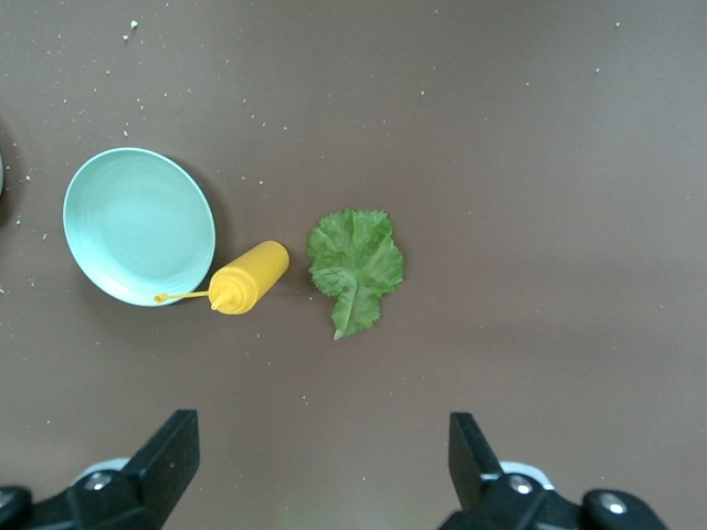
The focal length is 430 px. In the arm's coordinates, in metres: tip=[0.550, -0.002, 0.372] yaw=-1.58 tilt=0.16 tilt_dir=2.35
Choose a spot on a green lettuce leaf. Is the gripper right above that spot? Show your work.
Green lettuce leaf: pixel (355, 254)
Going straight down, the gripper lands at: (377, 248)
Offset right in the picture: about -0.028 m
Offset up in the picture: about -0.007 m
Picture right, in the arm's axes = (cos(yaw), sin(yaw)) = (cos(-1.58), sin(-1.58)) = (-0.009, -1.000)
Picture up, in the arm's axes = (-sin(yaw), cos(yaw)) = (1.000, -0.009)
Move = offset right * picture right + offset up * picture up = -0.028 * (-0.009, -1.000) + (-0.007) * (1.000, -0.009) = (-0.007, 0.028) m
Goal = tip + move = (0.550, -0.002) + (-0.007, 0.028) = (0.543, 0.026) m
Length of the move = sqrt((-0.007)^2 + 0.028^2) = 0.029 m
Lined up (within 0.02 m)? 0.029 >= 0.02, so no
